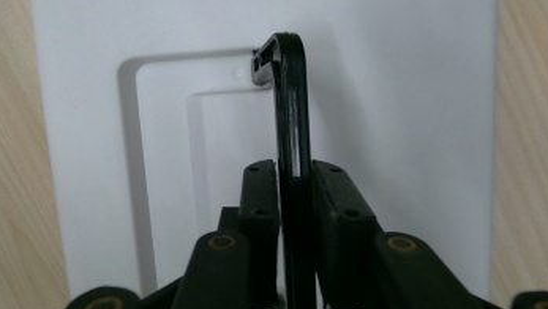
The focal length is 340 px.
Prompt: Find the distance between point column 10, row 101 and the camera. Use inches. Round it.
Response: 6

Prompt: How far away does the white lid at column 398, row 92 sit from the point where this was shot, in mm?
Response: 158

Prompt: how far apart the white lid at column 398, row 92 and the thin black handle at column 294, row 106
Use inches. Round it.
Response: 4

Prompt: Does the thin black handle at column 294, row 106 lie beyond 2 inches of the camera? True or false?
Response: true

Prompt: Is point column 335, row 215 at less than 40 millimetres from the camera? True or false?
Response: false

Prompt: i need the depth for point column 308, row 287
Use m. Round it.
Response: 0.08

